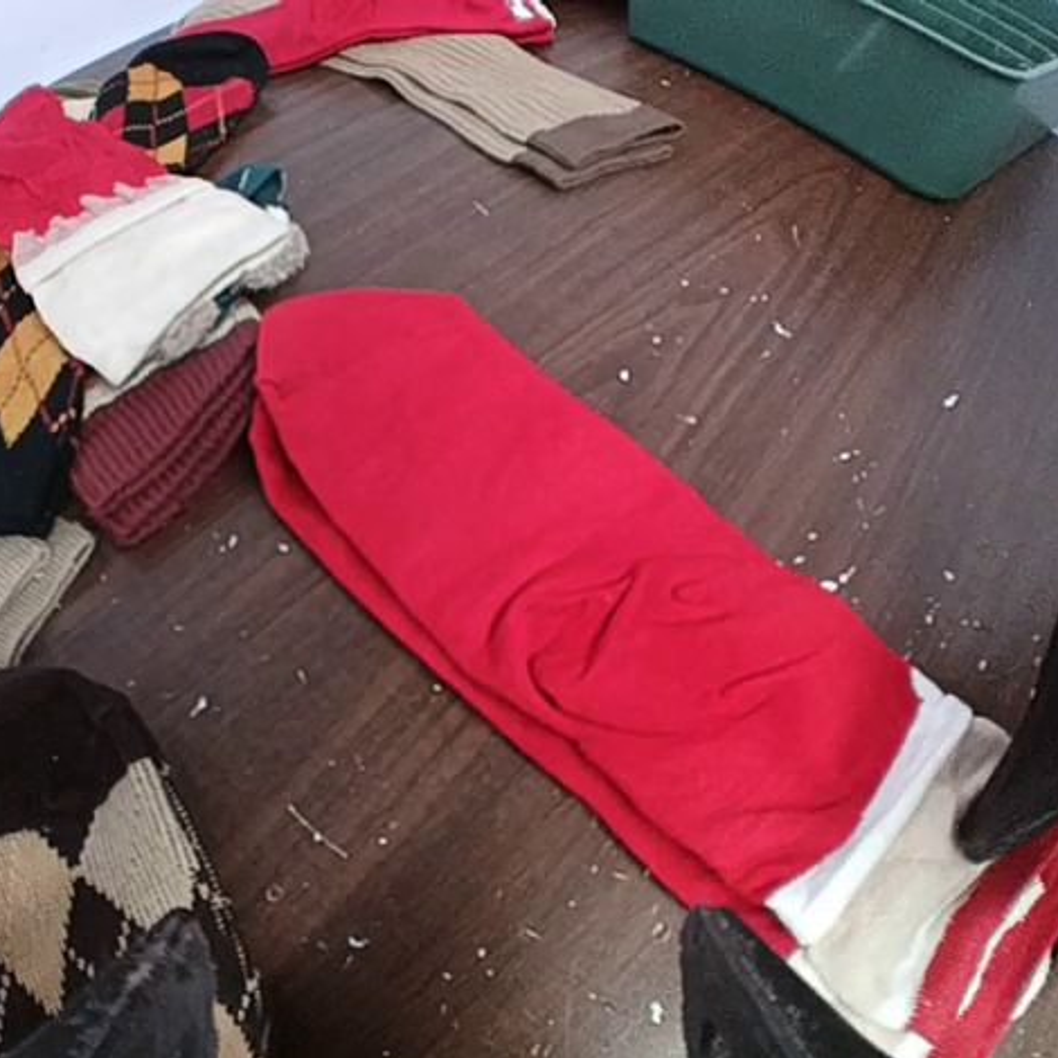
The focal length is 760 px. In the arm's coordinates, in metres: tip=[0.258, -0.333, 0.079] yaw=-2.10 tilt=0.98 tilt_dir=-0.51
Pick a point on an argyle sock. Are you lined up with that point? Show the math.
Argyle sock: pixel (50, 845)
Spot straight below the gripper: (458, 959)
Gap right in the image ≈ -0.094 m
Gap up in the image ≈ 0.019 m
Image right, in the arm's axes = (cos(yaw), sin(yaw)) = (cos(-2.10), sin(-2.10)) = (-0.505, -0.863)
Image up, in the arm's axes = (-sin(yaw), cos(yaw)) = (0.863, -0.505)
Move = gap right × image right + gap up × image up = -0.094 × (-0.505, -0.863) + 0.019 × (0.863, -0.505) = (0.064, 0.072) m
New position = tip + move = (0.258, -0.333) + (0.064, 0.072) = (0.322, -0.261) m
Distance to move = √(0.064² + 0.072²) = 0.096 m
Lined up (within 0.02 m)? 0.096 ≥ 0.02, so no
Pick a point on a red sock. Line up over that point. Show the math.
Red sock: pixel (712, 698)
Spot straight below the gripper: (458, 959)
Gap right in the image ≈ 0.060 m
Gap up in the image ≈ 0.057 m
Image right, in the arm's axes = (cos(yaw), sin(yaw)) = (cos(-2.10), sin(-2.10)) = (-0.505, -0.863)
Image up, in the arm's axes = (-sin(yaw), cos(yaw)) = (0.863, -0.505)
Move = gap right × image right + gap up × image up = 0.060 × (-0.505, -0.863) + 0.057 × (0.863, -0.505) = (0.019, -0.081) m
New position = tip + move = (0.258, -0.333) + (0.019, -0.081) = (0.277, -0.414) m
Distance to move = √(0.019² + (-0.081)²) = 0.083 m
Lined up before moving (within 0.02 m)? 0.083 ≥ 0.02, so no
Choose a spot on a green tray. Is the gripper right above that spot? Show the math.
Green tray: pixel (937, 91)
Spot straight below the gripper: (458, 959)
Gap right in the image ≈ 0.216 m
Gap up in the image ≈ 0.297 m
Image right, in the arm's axes = (cos(yaw), sin(yaw)) = (cos(-2.10), sin(-2.10)) = (-0.505, -0.863)
Image up, in the arm's axes = (-sin(yaw), cos(yaw)) = (0.863, -0.505)
Move = gap right × image right + gap up × image up = 0.216 × (-0.505, -0.863) + 0.297 × (0.863, -0.505) = (0.147, -0.336) m
New position = tip + move = (0.258, -0.333) + (0.147, -0.336) = (0.405, -0.669) m
Distance to move = √(0.147² + (-0.336)²) = 0.367 m
Lined up (within 0.02 m)? 0.367 ≥ 0.02, so no
